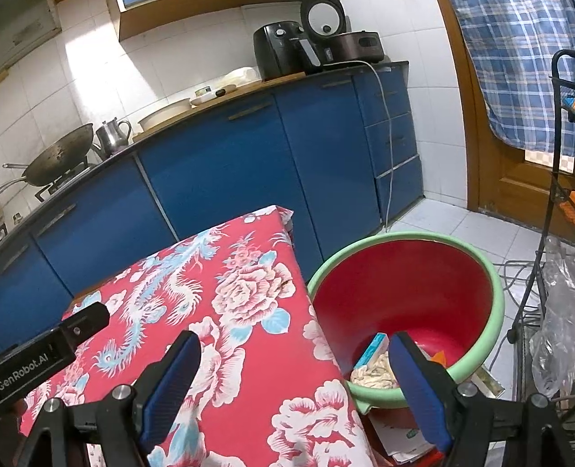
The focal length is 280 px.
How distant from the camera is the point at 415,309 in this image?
434mm

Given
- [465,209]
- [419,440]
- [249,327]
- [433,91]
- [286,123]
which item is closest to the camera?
[249,327]

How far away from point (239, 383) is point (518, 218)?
140.7 cm

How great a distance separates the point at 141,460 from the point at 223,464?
179mm

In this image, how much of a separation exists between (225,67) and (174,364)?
1422 millimetres

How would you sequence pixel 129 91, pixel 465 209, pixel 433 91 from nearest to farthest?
1. pixel 129 91
2. pixel 433 91
3. pixel 465 209

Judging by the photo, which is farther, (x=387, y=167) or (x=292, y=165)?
(x=387, y=167)

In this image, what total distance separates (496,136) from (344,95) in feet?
2.231

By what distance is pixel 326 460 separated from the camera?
148 mm

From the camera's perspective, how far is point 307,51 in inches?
37.32

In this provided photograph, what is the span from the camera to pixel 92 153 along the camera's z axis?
0.952 m

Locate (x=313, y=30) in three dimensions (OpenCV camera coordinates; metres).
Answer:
(0.118, -1.028, 1.116)

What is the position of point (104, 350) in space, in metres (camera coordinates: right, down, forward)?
(-0.289, 0.174, 0.336)

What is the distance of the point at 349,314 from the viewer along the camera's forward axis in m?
0.427

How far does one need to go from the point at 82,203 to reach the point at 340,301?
69.7 cm

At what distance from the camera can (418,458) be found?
0.307m

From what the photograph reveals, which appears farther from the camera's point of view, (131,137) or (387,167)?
(387,167)

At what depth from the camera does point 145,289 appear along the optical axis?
0.449 m

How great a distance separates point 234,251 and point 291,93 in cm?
66.1

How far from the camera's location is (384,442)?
1.108 feet

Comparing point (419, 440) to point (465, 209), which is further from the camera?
point (465, 209)

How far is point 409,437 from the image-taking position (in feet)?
1.088

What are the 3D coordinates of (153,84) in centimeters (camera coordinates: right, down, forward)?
(-60.7, -68.9, 102.0)
